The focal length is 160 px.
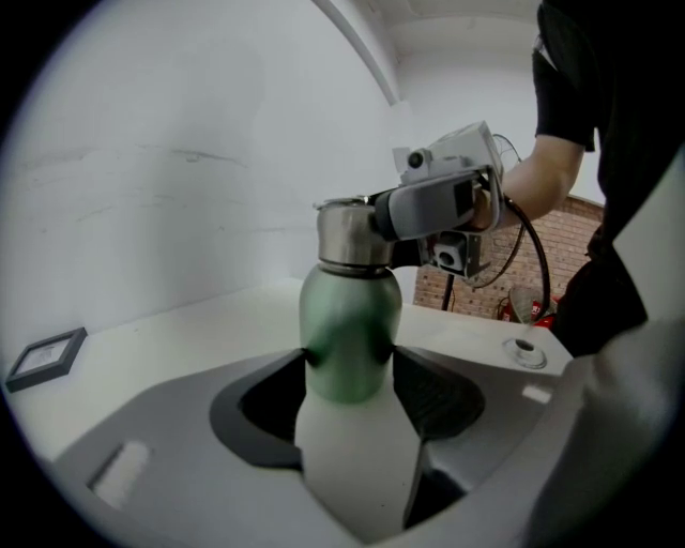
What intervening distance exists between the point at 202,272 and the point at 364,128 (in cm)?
96.9

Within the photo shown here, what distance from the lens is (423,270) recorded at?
4.756 feet

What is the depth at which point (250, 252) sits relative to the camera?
1.124 feet

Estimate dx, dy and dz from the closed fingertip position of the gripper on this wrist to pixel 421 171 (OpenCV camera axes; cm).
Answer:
(6.9, -15.4, 2.7)

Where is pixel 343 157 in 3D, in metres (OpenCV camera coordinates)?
(-0.005, -0.475, 0.586)

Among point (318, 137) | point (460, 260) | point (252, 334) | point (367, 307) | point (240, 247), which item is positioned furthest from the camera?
point (318, 137)

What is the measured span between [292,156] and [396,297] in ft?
1.60

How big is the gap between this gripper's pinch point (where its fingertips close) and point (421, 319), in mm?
175

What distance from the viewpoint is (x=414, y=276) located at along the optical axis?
1.56 m

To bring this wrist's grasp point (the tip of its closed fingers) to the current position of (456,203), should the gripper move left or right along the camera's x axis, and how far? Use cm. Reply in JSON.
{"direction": "right", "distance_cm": 5.5}

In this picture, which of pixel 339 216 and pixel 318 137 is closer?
pixel 339 216

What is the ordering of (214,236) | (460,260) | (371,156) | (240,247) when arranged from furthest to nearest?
1. (371,156)
2. (240,247)
3. (214,236)
4. (460,260)

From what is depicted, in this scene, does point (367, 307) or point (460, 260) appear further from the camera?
point (460, 260)

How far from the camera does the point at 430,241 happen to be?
0.532 feet

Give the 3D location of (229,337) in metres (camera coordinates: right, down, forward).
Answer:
(-0.151, 0.086, 0.179)

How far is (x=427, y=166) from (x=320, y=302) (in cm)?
15.8

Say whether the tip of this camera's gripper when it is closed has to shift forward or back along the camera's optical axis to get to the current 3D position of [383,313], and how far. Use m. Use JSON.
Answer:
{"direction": "back", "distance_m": 0.032}

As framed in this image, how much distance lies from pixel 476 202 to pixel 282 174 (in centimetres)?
43.2

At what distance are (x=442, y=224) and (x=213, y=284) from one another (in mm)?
379

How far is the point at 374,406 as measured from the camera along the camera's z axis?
0.353 ft

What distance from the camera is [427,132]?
1055 millimetres

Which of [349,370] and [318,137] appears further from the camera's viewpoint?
[318,137]

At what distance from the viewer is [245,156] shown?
11.04 inches

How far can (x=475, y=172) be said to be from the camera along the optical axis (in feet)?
0.28

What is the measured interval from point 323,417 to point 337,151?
743 millimetres

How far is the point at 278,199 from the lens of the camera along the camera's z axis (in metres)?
0.38

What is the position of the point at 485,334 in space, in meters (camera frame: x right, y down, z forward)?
(0.212, 0.093, 0.188)
